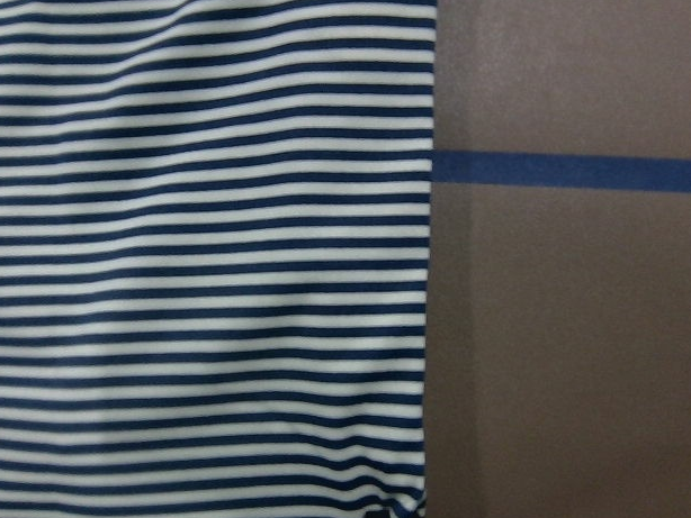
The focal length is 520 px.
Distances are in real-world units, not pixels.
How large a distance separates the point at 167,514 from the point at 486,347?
0.365 feet

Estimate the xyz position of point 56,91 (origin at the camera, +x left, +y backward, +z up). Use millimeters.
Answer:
(95, -171, 55)

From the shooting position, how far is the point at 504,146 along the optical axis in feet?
0.527

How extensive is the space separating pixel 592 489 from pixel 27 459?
0.579 feet

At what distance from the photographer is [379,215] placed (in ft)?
0.528

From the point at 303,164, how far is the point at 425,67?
48mm

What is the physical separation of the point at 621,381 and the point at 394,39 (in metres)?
0.125

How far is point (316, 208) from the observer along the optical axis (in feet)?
0.535

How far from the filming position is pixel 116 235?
171mm

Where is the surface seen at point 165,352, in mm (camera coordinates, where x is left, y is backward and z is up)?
(57, -164, -29)

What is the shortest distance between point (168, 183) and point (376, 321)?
8.1 centimetres

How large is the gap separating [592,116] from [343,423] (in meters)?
0.120

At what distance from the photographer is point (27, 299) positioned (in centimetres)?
17.2

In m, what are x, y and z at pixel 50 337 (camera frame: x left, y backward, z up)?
(0.096, -0.169, -0.026)

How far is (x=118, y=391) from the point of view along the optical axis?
16.5 centimetres

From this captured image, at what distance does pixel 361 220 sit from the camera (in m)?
0.161

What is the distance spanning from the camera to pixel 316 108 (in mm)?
164

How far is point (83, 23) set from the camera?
170mm
